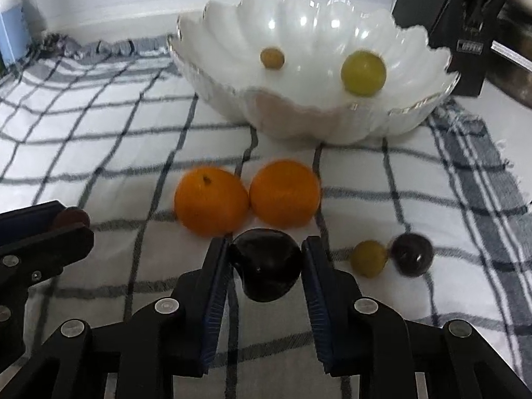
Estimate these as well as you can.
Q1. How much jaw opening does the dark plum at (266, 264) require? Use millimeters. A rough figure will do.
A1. Maybe 26 mm.

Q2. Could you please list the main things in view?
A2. Bowl, cloth, round fruit-like items, black gripper.

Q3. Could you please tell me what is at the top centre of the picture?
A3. It is a shiny white bowl with a scalloped rim.

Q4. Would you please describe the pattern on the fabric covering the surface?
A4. It has a checked pattern of dark lines on a white background.

